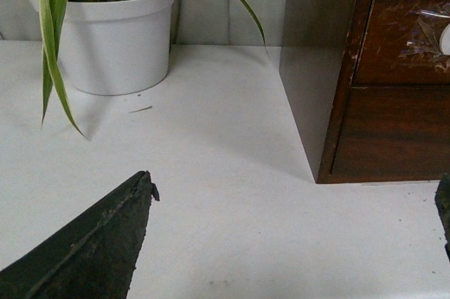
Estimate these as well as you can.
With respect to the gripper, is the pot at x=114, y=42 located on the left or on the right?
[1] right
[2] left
[2] left

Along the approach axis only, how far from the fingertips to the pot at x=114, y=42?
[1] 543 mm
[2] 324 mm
[2] 324 mm

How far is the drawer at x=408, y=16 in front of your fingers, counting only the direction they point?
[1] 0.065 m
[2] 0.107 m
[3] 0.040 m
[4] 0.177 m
[4] 0.177 m

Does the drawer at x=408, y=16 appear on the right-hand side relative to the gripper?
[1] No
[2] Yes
[2] Yes

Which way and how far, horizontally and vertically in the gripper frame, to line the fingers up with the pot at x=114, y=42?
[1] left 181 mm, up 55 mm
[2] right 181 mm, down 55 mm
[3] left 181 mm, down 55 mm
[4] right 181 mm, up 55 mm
[3] left 181 mm, down 55 mm

